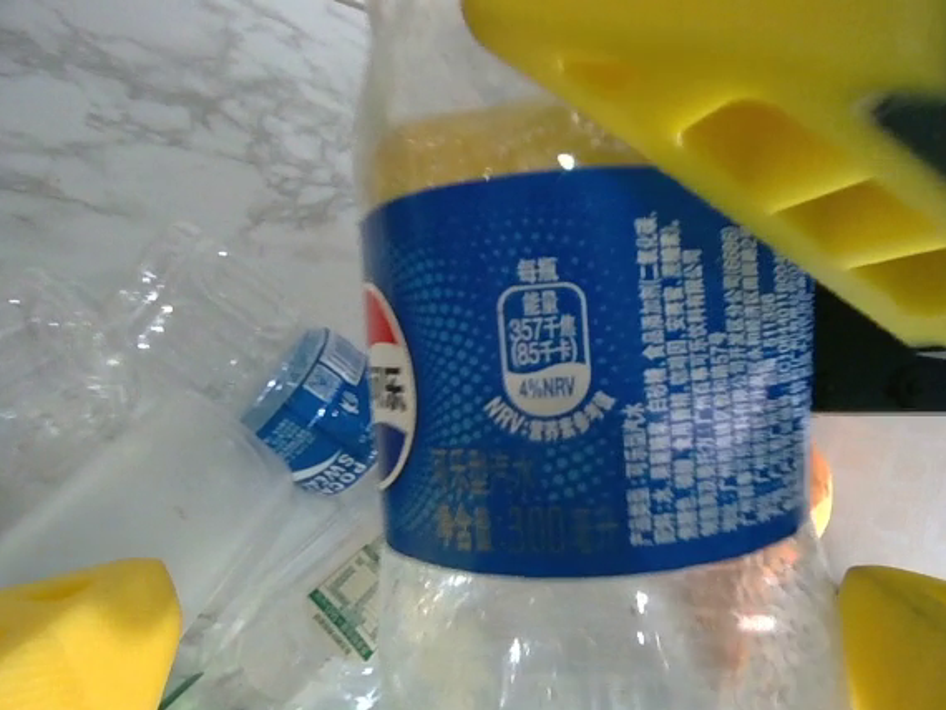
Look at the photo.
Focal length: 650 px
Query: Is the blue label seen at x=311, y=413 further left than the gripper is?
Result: yes
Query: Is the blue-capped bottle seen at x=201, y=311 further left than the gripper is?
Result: yes
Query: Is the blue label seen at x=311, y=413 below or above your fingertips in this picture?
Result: above
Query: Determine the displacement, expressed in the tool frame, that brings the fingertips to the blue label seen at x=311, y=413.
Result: 7.7 cm left, 6.1 cm down and 15.2 cm forward
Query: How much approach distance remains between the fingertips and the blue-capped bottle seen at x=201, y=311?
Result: 22.5 cm
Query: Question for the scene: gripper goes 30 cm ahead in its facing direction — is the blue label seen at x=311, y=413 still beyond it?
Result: no
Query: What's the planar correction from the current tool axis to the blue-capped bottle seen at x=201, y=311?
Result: 14.9 cm left and 4.7 cm down
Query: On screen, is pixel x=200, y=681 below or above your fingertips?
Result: below
